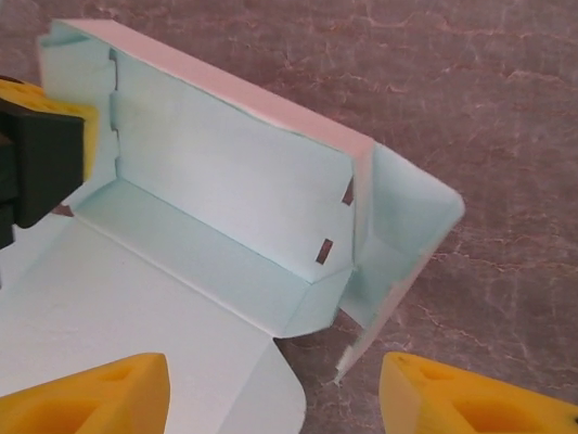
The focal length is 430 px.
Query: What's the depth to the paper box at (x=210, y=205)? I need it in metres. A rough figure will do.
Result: The camera is 0.25 metres from the paper box at (x=210, y=205).
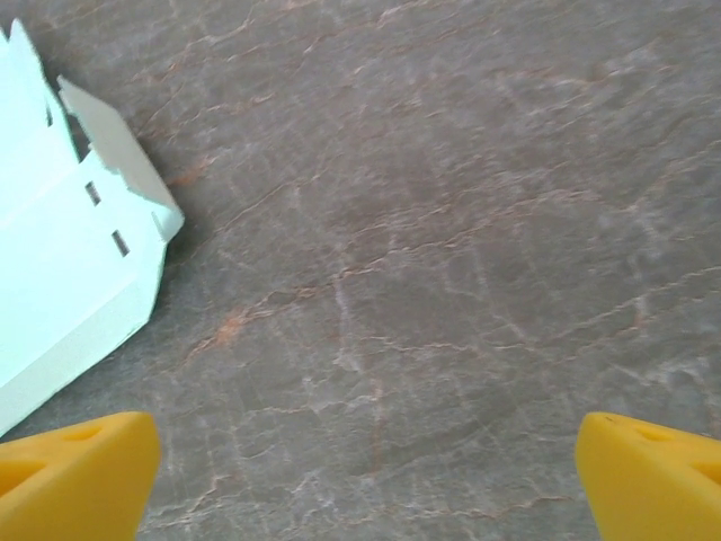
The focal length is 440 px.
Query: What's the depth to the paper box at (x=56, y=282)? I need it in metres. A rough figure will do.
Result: The camera is 0.26 metres from the paper box at (x=56, y=282).
